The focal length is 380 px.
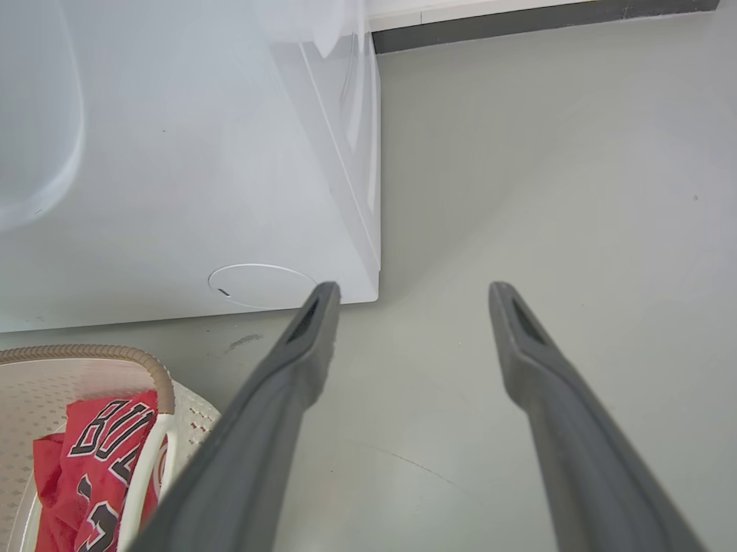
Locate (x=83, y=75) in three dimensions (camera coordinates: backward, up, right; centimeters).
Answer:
(-20.9, 10.7, -15.2)

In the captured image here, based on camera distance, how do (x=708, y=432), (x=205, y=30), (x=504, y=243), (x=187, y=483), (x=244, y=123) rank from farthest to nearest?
(x=504, y=243)
(x=708, y=432)
(x=244, y=123)
(x=205, y=30)
(x=187, y=483)

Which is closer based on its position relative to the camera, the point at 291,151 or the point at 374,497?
the point at 291,151

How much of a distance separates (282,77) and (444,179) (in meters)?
0.398

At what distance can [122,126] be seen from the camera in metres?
0.237

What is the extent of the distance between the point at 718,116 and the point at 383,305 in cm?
60.2

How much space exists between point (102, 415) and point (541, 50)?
874 millimetres

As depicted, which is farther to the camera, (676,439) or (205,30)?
(676,439)

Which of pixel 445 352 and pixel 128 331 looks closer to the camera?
pixel 445 352

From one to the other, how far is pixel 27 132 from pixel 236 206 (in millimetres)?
141

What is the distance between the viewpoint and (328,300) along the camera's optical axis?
0.343ft

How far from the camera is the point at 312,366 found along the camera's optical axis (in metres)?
0.091

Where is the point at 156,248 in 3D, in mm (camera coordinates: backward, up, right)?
(-359, 25, -190)

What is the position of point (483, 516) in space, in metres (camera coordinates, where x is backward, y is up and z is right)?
(-0.351, -0.231, 0.110)

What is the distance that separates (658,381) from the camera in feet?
1.213

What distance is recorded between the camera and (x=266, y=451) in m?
0.069

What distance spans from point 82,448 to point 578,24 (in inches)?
39.47

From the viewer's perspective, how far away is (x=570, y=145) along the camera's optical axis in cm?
55.4

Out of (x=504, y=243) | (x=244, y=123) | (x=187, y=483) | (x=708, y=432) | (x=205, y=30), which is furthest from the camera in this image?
(x=504, y=243)

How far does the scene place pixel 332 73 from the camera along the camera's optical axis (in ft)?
1.088

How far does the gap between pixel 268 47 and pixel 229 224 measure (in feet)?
0.522

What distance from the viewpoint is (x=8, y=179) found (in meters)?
0.307

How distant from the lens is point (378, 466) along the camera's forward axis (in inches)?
15.60
